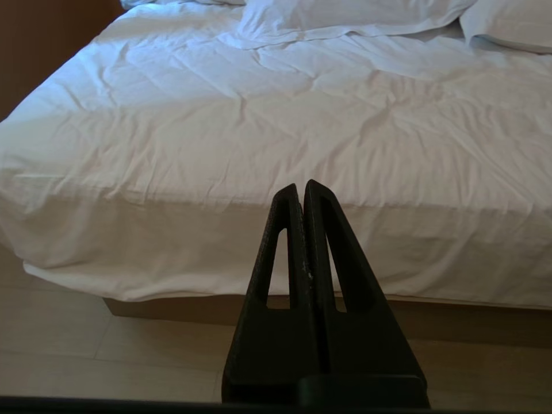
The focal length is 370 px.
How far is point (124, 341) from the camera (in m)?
1.102
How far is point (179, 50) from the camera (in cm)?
104.5
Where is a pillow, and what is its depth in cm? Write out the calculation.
Position in the image: (279, 20)
Edge pixels: (239, 24), (447, 24)
Apparent size = 447 - 239 = 208 px
Physical size ≈ 60.3 cm
Depth = focal length · physical size / apparent size = 370 · 60.3 / 208 = 107.3 cm
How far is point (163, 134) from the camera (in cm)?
73.8
